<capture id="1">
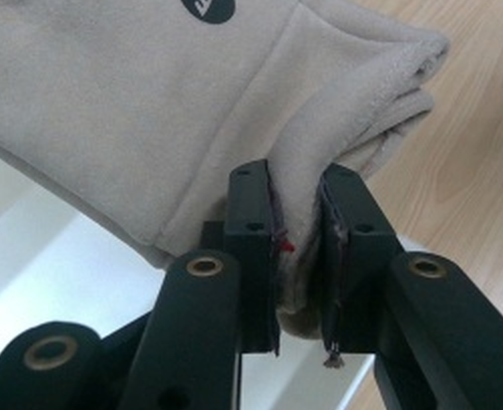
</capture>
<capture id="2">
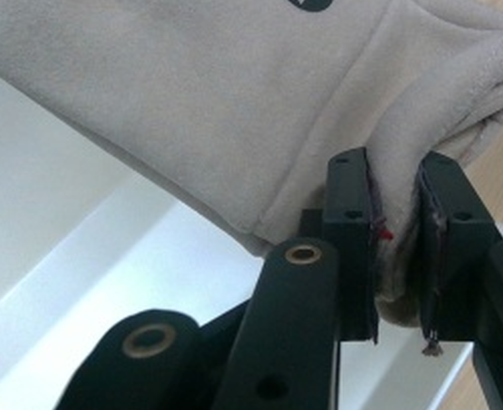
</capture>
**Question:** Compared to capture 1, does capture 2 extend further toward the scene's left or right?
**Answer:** Left

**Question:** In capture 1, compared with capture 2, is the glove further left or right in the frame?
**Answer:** Left

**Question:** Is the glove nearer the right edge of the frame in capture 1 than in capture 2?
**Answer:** No

